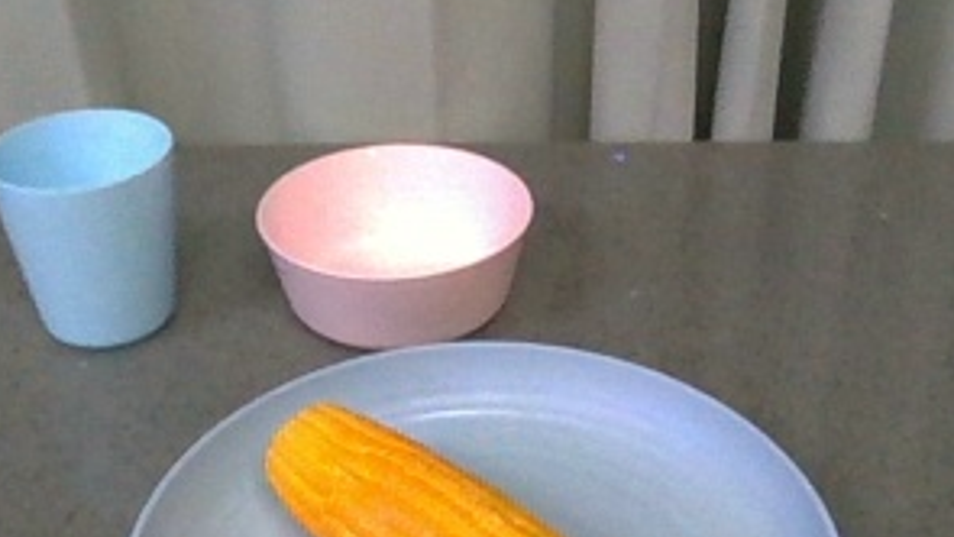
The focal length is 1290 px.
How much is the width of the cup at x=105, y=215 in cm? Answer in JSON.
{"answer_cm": 6.6}

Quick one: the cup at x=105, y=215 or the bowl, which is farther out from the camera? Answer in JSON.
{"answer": "bowl"}

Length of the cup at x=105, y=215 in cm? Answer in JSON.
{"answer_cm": 10.1}

